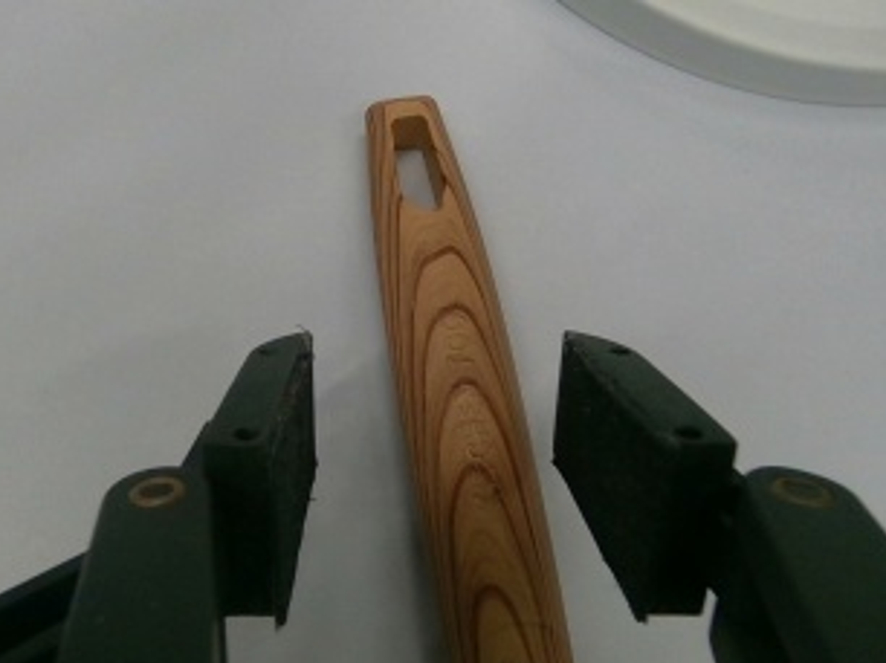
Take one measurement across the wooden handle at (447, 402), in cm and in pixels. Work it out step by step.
Actual span ≈ 2.1 cm
Edge pixels: (403, 412), (516, 389)
Span in the image = √((516 - 403)² + (412 - 389)²) = 115 px
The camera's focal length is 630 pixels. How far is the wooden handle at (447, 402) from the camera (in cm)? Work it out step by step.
Distance = focal length · actual span / span in the image = 630 · 2.1 / 115 = 11.5 cm
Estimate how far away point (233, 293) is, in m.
0.130
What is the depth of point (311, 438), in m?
0.098
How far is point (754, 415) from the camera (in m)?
0.126
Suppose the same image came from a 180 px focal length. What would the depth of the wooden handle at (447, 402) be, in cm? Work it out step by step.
Distance = focal length · actual span / span in the image = 180 · 2.1 / 115 = 3.3 cm
